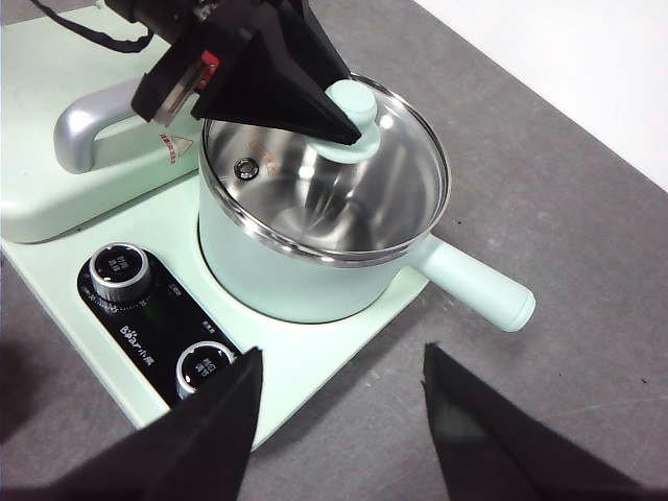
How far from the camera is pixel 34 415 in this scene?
0.299m

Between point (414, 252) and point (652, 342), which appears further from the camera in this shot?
point (652, 342)

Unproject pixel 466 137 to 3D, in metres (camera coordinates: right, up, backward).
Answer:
(0.149, 0.135, -0.567)

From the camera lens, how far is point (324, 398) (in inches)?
13.89

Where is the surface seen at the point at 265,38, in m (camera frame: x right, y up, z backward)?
(-0.035, 0.096, -0.215)

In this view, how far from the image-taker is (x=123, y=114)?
0.956 feet

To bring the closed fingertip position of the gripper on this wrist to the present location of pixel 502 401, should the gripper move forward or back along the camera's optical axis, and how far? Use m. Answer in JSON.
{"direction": "back", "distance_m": 0.032}

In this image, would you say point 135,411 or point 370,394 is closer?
point 135,411

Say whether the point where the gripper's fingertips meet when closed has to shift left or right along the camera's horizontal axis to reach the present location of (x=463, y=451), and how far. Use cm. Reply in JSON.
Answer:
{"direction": "right", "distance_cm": 2.3}

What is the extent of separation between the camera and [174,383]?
0.905 feet

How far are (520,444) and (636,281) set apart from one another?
518 mm

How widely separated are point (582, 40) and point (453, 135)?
20.8cm

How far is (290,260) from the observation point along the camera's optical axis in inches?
10.14

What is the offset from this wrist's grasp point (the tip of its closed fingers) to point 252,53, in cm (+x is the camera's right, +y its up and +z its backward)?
(-4.2, 11.9, -9.3)

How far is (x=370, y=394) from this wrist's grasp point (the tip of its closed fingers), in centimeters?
25.5

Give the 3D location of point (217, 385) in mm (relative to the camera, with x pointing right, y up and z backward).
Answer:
(-26, -28, -98)

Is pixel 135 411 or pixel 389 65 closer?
pixel 135 411

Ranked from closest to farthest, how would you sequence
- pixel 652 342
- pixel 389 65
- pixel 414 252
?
pixel 414 252
pixel 652 342
pixel 389 65

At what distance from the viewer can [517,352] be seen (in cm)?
42.0

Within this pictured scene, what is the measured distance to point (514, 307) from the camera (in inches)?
11.61

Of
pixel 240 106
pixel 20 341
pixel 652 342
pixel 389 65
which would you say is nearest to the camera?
pixel 240 106

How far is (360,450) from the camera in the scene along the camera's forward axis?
0.339m

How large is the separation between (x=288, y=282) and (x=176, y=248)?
98 mm

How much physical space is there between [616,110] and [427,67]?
0.246 m

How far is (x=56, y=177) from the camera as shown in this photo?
29.2cm

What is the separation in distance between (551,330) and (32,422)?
0.419m

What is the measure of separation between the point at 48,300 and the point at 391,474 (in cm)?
25.4
